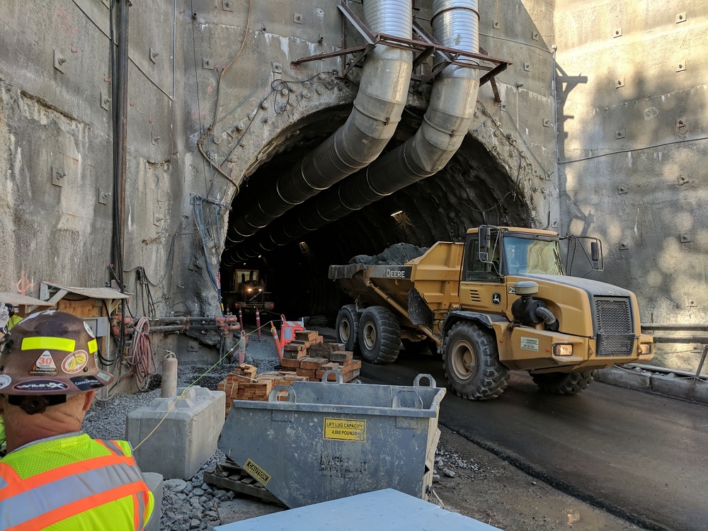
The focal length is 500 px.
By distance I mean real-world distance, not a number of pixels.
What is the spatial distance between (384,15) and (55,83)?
6204 mm

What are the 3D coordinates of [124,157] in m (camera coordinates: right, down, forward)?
(-3.09, -1.45, 6.69)

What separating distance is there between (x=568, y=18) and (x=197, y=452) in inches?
537

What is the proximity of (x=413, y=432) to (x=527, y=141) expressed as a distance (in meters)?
11.0

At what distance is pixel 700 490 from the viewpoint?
4.23 m

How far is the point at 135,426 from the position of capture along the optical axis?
150 inches

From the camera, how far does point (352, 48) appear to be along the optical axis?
989 centimetres

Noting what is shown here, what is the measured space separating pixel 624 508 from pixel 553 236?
4.77 meters

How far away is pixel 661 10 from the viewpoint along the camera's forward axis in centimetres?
1139

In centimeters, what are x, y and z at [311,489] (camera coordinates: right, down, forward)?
(-28, 148, 330)

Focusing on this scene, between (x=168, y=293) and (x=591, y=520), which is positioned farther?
(x=168, y=293)

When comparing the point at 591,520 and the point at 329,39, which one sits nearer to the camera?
the point at 591,520

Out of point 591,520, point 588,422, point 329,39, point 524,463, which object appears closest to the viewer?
point 591,520

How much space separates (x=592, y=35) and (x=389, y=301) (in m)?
8.53

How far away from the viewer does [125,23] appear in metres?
6.89

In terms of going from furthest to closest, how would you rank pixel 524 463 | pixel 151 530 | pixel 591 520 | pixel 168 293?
pixel 168 293
pixel 524 463
pixel 591 520
pixel 151 530

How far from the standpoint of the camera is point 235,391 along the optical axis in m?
5.14

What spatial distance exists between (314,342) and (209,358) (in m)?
1.89

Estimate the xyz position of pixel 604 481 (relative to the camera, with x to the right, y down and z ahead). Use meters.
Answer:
(2.22, 1.91, 4.41)

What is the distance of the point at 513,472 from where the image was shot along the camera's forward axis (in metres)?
4.63

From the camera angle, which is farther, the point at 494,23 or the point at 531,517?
the point at 494,23

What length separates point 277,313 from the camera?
21094 millimetres

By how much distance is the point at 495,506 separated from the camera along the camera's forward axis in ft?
12.9
